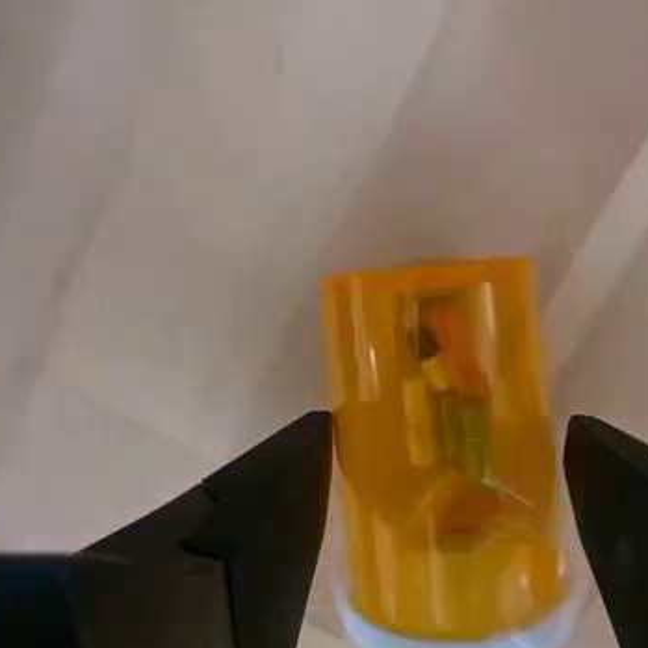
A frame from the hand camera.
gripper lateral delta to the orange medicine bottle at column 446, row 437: Left 2 mm
